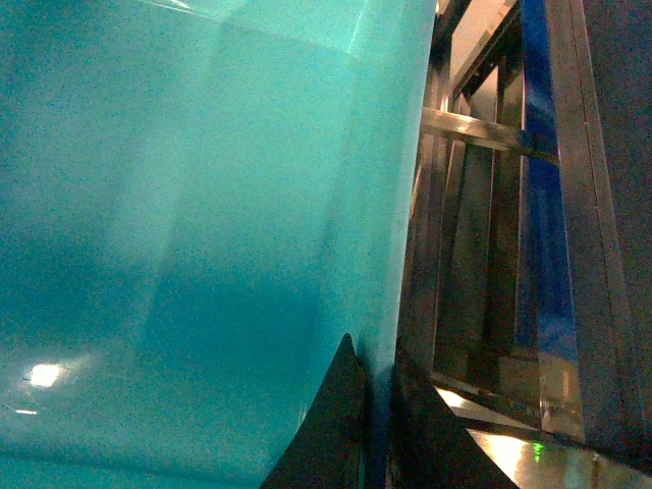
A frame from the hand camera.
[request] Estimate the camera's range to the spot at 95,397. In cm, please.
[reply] 17.5 cm
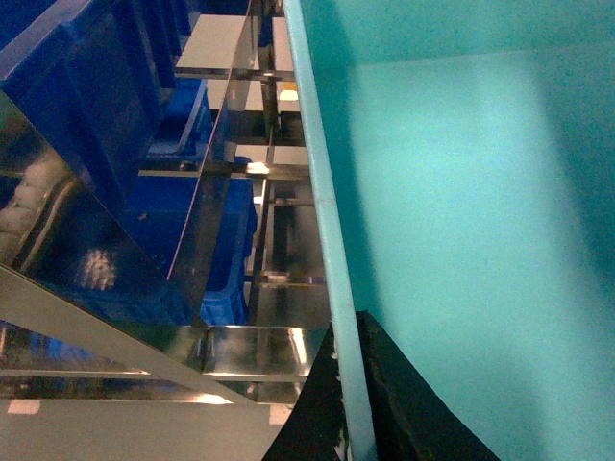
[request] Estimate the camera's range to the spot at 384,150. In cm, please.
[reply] 19.1 cm
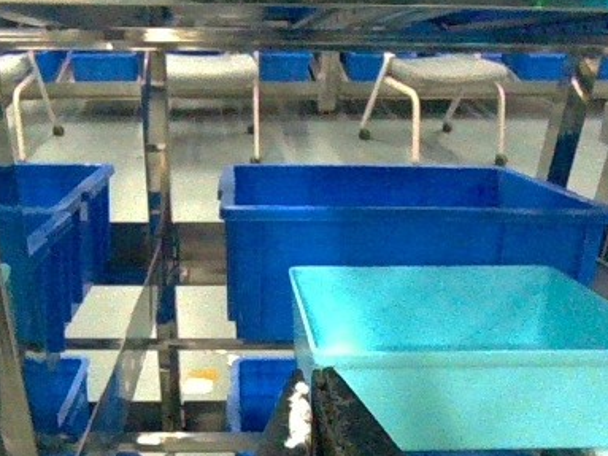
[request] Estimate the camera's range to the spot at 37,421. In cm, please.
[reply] 30.1 cm
